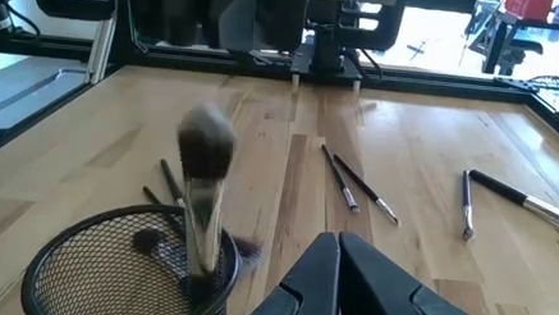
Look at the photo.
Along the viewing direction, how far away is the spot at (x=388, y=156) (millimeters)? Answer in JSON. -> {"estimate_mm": 507}
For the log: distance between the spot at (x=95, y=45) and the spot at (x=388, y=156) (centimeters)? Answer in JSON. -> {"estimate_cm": 50.6}
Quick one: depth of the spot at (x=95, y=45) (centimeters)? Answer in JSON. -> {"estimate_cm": 69.5}
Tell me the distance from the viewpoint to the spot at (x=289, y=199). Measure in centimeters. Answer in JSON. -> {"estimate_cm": 41.5}
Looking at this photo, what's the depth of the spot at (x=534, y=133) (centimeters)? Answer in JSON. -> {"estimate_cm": 60.5}
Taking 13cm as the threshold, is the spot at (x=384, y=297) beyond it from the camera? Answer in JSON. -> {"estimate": false}
